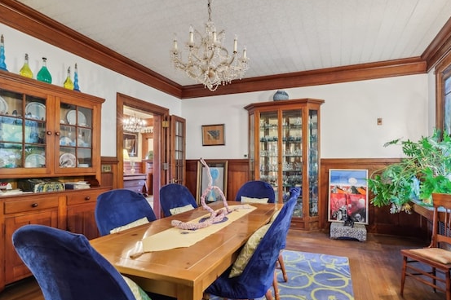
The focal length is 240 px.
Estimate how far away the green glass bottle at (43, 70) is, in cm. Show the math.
Opposite edges: (44, 57), (44, 82)
Physical span ≈ 27.7 cm
Apparent span = 82 - 57 = 25 px
Distance = focal length · physical span / apparent span = 240 · 27.7 / 25 = 265.9 cm
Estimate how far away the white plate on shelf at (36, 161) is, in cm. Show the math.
Opposite edges: (24, 160), (45, 160)
Physical span ≈ 21.2 cm
Apparent span = 45 - 24 = 21 px
Distance = focal length · physical span / apparent span = 240 · 21.2 / 21 = 242.3 cm
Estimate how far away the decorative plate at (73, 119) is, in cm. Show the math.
Opposite edges: (66, 118), (86, 118)
Physical span ≈ 24.0 cm
Apparent span = 86 - 66 = 20 px
Distance = focal length · physical span / apparent span = 240 · 24.0 / 20 = 288.0 cm
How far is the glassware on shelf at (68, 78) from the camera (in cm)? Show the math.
Opposite edges: (68, 66), (68, 89)
Physical span ≈ 27.0 cm
Apparent span = 89 - 66 = 23 px
Distance = focal length · physical span / apparent span = 240 · 27.0 / 23 = 281.7 cm
